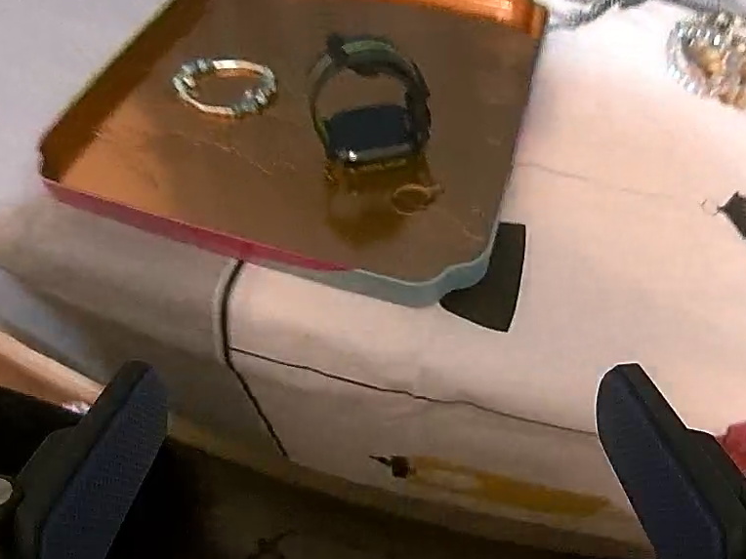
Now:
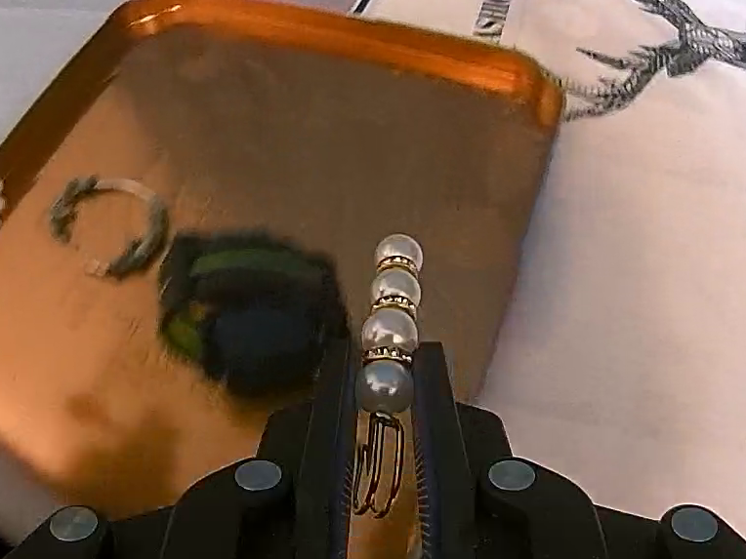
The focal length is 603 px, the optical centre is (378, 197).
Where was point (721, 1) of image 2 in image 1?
out of view
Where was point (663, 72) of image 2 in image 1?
[616, 6]
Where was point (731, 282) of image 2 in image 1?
[674, 117]
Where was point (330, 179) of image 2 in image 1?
hidden
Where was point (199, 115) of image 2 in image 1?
[288, 26]
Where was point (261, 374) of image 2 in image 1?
[368, 149]
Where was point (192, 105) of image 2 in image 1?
[281, 21]
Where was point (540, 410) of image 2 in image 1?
[555, 176]
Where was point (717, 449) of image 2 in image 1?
[680, 205]
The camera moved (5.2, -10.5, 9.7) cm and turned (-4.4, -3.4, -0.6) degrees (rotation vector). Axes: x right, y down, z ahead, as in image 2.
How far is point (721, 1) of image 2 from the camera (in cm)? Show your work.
In image 1: out of view, so can't triangulate
Depth ≈ 32.5 cm
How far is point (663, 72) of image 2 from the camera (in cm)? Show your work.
In image 1: (616, 6)
Lens distortion: too large to triangulate
Depth ≈ 28.7 cm
